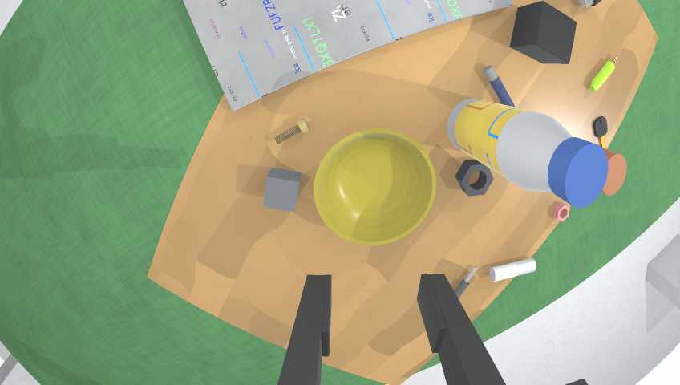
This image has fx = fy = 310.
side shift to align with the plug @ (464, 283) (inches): 4.1 to the right
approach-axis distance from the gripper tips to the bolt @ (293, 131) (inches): 4.8
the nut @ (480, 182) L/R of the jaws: right
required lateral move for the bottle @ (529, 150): right
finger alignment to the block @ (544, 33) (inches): 5.1 to the right, 4.7 up
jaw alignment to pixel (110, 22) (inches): 8.1 to the left, 5.6 up
